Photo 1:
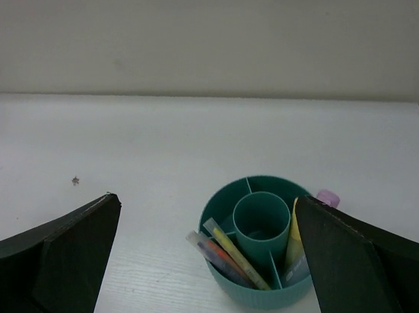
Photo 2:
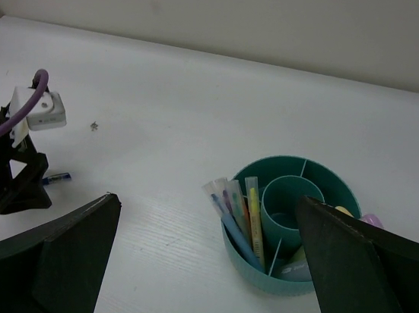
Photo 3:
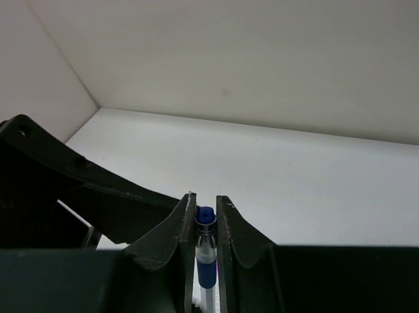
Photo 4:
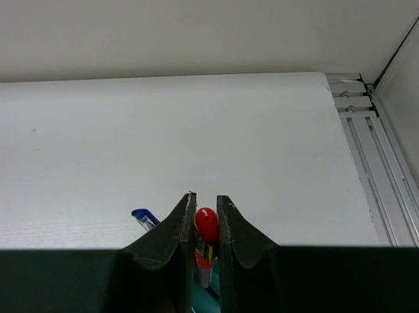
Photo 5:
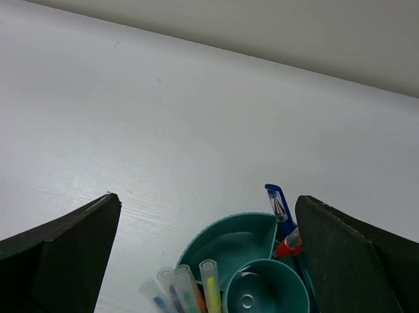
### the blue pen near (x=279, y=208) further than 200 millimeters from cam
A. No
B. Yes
B. Yes

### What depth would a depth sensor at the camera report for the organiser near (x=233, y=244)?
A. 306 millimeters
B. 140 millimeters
A. 306 millimeters

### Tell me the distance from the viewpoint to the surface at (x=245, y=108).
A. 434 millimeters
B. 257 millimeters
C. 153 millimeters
A. 434 millimeters

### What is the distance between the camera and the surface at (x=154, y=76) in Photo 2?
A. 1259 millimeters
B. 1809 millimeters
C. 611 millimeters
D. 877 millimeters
C. 611 millimeters

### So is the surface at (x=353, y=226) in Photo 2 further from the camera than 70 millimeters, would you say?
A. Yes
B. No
A. Yes

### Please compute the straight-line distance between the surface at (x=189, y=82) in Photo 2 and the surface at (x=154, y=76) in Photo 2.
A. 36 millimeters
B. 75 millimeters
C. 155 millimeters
B. 75 millimeters

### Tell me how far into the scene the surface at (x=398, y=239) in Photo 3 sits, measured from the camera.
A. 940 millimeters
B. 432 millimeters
B. 432 millimeters

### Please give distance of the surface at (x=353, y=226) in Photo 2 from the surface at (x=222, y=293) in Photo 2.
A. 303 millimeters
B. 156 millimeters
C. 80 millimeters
A. 303 millimeters

